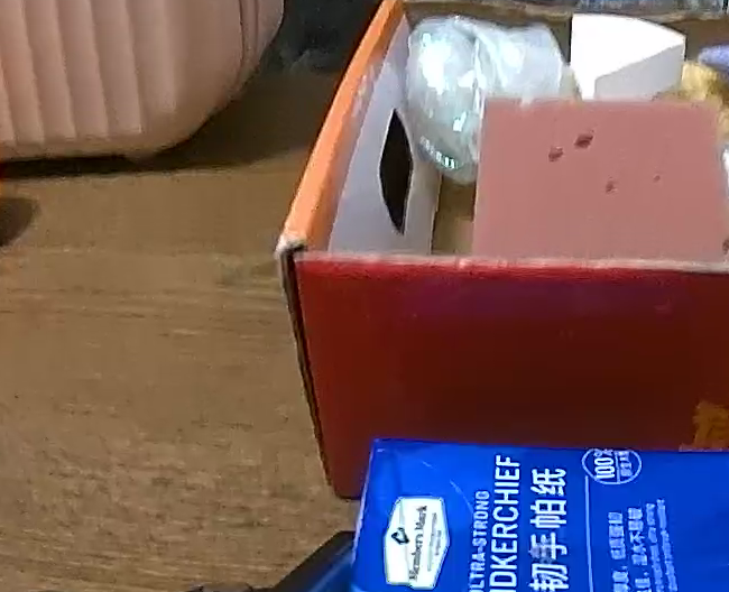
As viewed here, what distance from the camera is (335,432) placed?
0.194 meters

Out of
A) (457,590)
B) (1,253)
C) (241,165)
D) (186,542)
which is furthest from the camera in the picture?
(241,165)

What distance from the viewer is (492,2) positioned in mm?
347

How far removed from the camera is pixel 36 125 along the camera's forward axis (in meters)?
0.374

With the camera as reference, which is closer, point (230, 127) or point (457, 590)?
point (457, 590)

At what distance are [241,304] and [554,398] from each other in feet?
0.449

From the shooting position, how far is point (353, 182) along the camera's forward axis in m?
0.218

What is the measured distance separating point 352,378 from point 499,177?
7.5 centimetres

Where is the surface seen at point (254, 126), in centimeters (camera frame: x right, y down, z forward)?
(-5.8, -8.6, 42.2)

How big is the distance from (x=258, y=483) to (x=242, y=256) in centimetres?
11.9

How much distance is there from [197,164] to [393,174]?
0.490ft

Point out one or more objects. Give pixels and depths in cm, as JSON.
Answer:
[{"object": "pink sponge", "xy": [601, 185], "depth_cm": 21.6}, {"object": "blue handkerchief tissue pack", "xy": [556, 577], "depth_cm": 12.7}]

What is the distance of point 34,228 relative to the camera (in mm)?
352

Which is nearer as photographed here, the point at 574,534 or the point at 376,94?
the point at 574,534

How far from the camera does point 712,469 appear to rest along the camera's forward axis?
142mm

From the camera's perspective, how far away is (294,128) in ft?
1.367

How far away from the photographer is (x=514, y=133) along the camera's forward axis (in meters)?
0.233

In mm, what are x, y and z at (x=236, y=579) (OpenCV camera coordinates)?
(-32, 65, 190)
